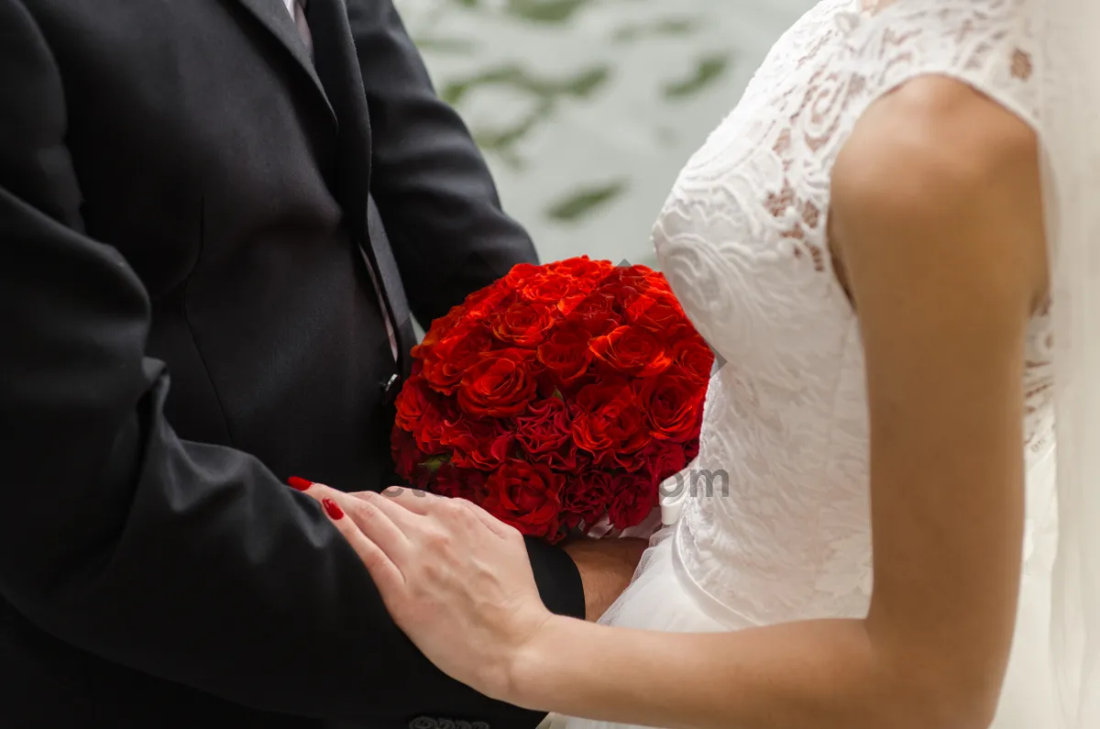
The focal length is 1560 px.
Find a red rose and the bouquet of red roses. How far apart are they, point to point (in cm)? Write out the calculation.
Red rose: at (610, 423), depth ≈ 96.9 cm
Bouquet of red roses: at (555, 398), depth ≈ 98.6 cm
Offset across the image ≈ 3.7 cm
Depth offset = 98.6 − 96.9 = 1.7 cm
Total distance = √(offset across the image² + depth offset²) = √(3.7² + 1.7²) = 4.1 cm
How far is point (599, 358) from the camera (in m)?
0.983
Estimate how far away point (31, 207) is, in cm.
79.1
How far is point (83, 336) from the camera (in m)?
0.815
